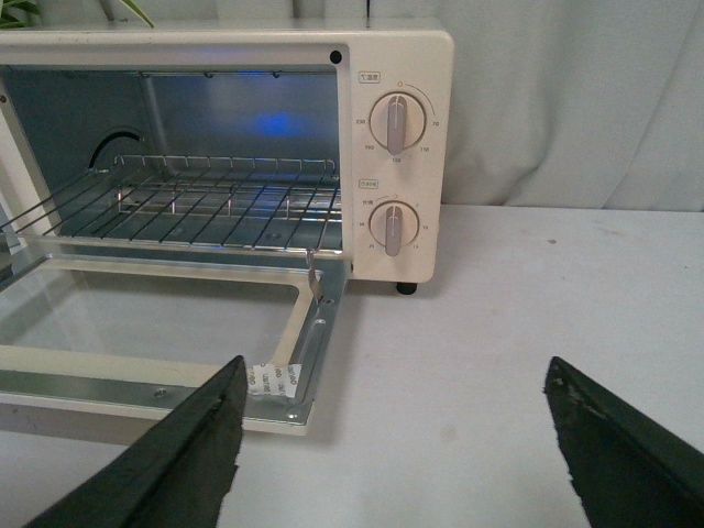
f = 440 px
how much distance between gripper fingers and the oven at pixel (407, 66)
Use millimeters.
~220 millimeters
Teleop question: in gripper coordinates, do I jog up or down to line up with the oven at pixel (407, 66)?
up
